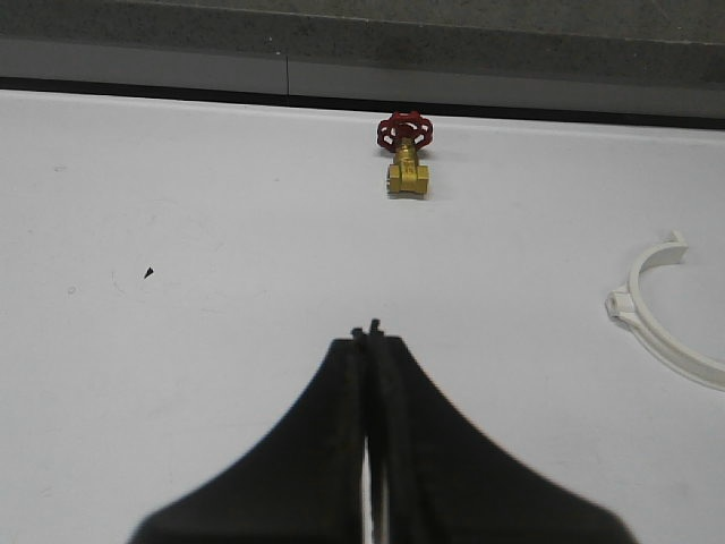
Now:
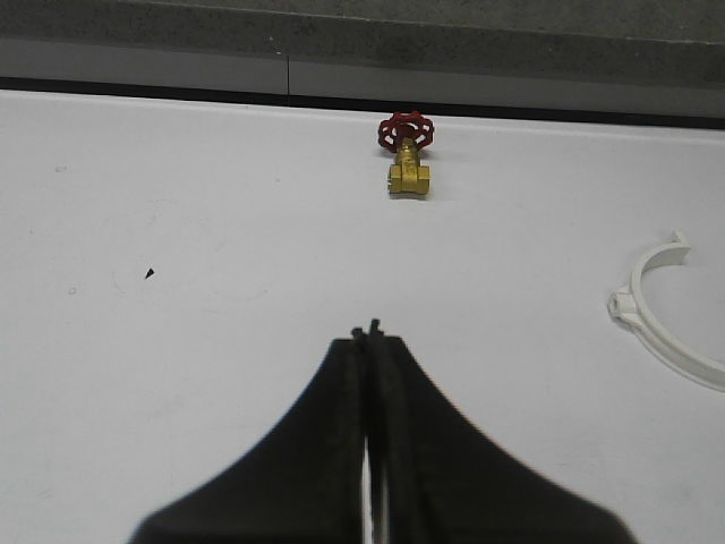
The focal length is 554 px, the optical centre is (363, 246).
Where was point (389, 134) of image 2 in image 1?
[388, 134]
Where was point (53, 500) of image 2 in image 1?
[53, 498]
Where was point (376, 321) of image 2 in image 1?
[376, 321]
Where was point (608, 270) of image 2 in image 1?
[607, 269]
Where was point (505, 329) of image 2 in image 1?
[504, 328]
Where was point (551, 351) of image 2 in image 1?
[549, 351]
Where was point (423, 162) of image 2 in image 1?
[422, 162]
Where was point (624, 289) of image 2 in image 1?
[622, 288]
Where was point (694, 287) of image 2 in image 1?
[693, 286]
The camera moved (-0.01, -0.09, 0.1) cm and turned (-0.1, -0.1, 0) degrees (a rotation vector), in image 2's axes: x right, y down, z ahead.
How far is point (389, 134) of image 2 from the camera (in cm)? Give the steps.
In image 1: (388, 134)
Lens distortion: small
Without the rotation = (388, 134) rotated by (0.1, 0.1, 0) degrees = (389, 133)
Parallax in y = 133 − 134 = -1 px, too small to triangulate
Depth by eye ≈ 51.3 cm
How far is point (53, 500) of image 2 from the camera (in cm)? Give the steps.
In image 1: (53, 498)
Lens distortion: small
Without the rotation = (53, 498) rotated by (0.1, 0.1, 0) degrees = (55, 497)
Parallax in y = 497 − 500 = -3 px, too small to triangulate
Depth by eye ≈ 29.8 cm
